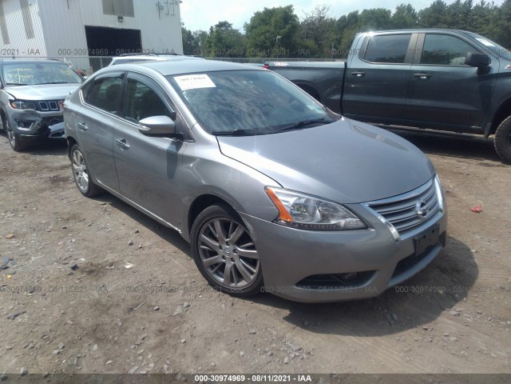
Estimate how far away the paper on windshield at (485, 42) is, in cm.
609.8
